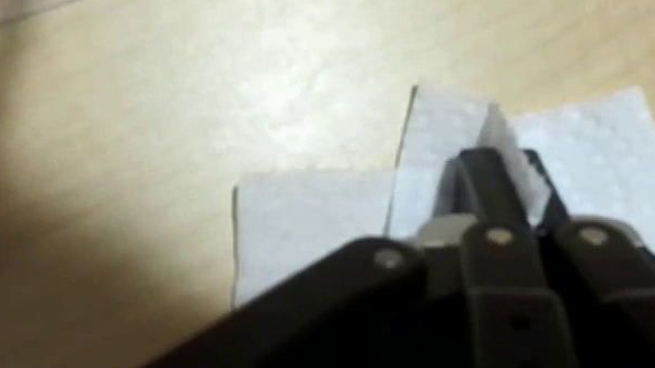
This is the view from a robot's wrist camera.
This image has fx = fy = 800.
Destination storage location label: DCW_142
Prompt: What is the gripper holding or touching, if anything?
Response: A thin white paper napkin or tissue

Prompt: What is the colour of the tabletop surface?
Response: Light tan

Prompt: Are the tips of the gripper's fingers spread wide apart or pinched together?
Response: Pinched together

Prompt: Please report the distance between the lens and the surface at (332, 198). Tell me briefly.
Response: The surface at (332, 198) sits 17.7cm from the camera.

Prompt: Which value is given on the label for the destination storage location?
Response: The destination storage location label is DCW_142.

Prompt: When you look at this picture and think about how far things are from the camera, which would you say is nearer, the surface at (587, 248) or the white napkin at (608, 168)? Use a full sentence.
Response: Of the white napkin at (608, 168) and the surface at (587, 248), the one nearer the lens is the surface at (587, 248).

